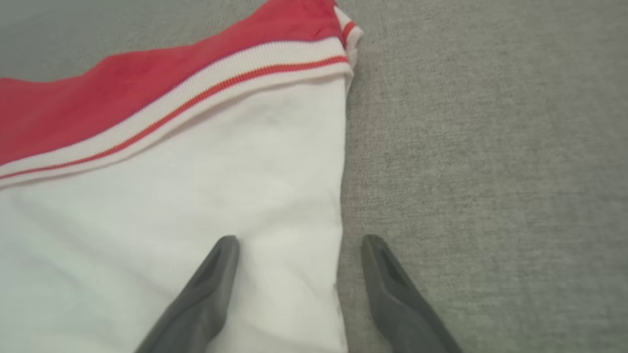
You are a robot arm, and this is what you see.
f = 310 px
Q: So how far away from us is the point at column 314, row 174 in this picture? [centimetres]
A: The point at column 314, row 174 sits about 10.4 centimetres away.
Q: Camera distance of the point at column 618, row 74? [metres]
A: It's roughly 0.118 metres from the lens.
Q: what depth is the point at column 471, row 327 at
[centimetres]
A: Roughly 7.8 centimetres.
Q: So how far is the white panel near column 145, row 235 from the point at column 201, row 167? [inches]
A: I get 1.2 inches.
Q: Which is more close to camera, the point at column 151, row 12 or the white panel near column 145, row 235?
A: The white panel near column 145, row 235 is in front.
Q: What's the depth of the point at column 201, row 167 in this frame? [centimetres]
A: Roughly 11.0 centimetres from the viewpoint.
